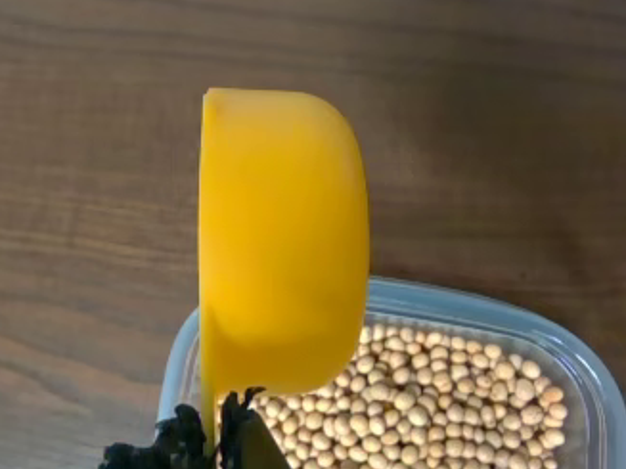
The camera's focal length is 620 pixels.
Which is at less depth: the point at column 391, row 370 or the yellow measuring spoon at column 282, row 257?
The yellow measuring spoon at column 282, row 257.
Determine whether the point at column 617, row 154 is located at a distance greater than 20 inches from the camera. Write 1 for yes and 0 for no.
0
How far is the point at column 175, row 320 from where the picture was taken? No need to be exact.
12 inches.
